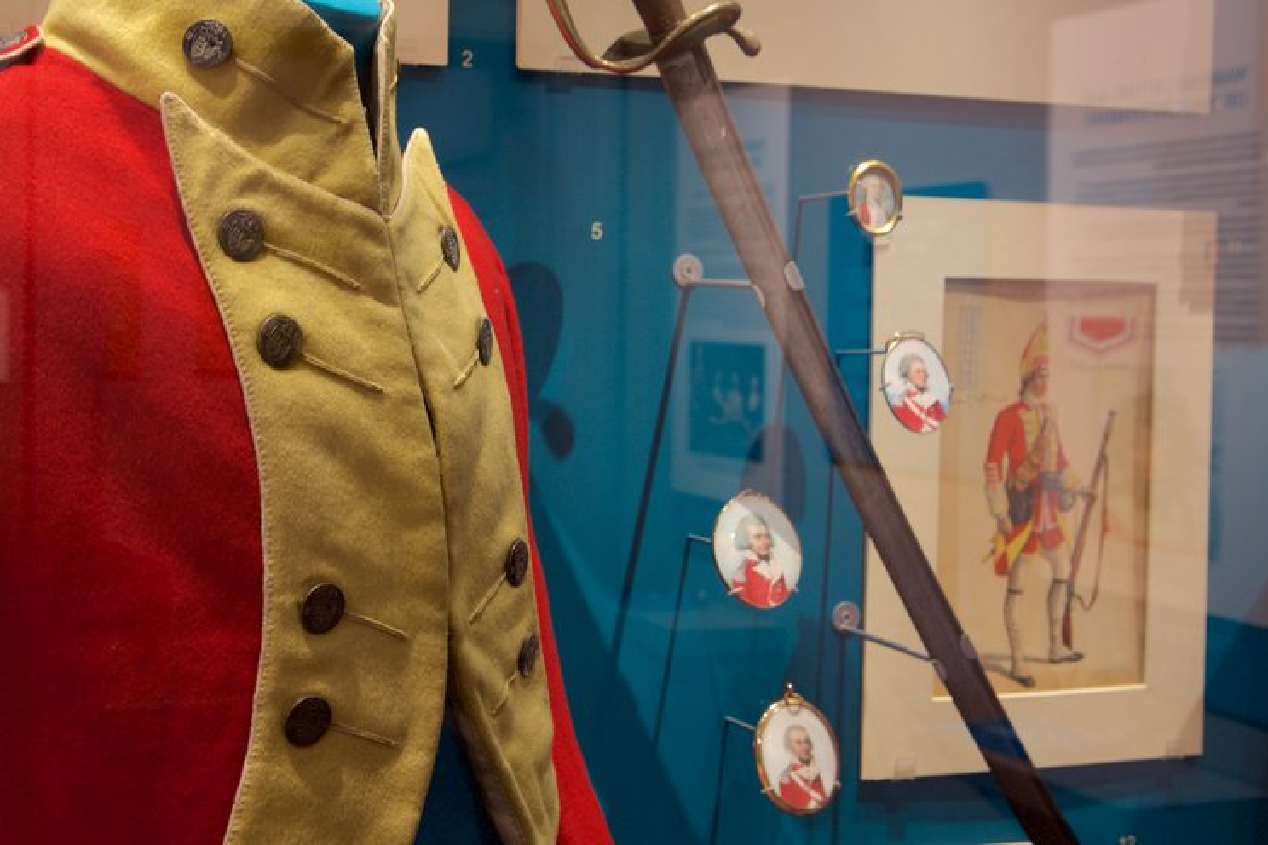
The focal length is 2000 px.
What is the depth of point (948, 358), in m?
1.082
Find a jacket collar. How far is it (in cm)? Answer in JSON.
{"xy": [263, 63], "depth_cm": 78.5}
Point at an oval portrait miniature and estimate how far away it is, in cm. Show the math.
Location: (796, 757)
Endpoints: (786, 687), (808, 815)
Size in the image = √((808 - 786)² + (815 - 687)²) = 130 px
Actual size ≈ 6.8 cm
Depth = focal length × actual size / size in the image = 2000 × 6.8 / 130 = 104.6 cm
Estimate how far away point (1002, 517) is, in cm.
110.7
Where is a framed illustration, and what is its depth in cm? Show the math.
Location: (1050, 476)
Endpoints: (1040, 764), (1060, 208)
Size in the image = √((1060 - 1040)² + (764 - 208)²) = 556 px
Actual size ≈ 30.8 cm
Depth = focal length × actual size / size in the image = 2000 × 30.8 / 556 = 110.8 cm
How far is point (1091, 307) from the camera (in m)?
1.116
